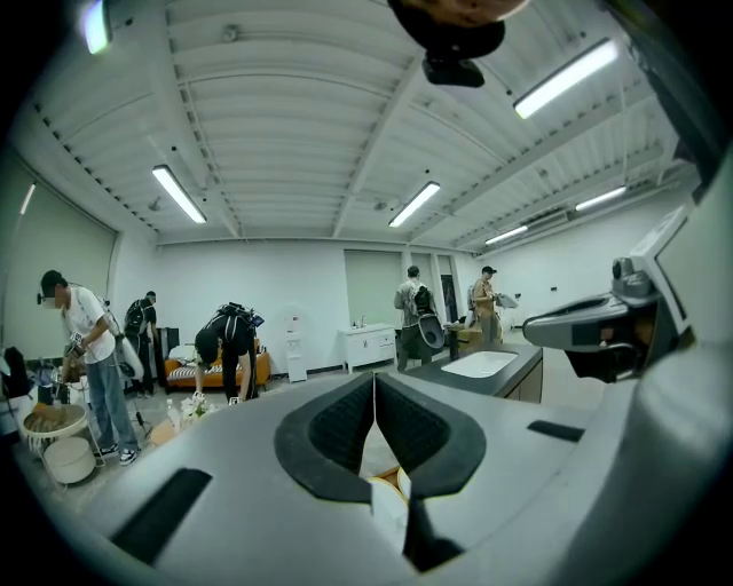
The camera is separated from pixel (277, 373) by 9 feet.
Pixel (317, 338) sits 10 feet from the camera.
distance from pixel (339, 269) to pixel (381, 173) is roughly 7 feet
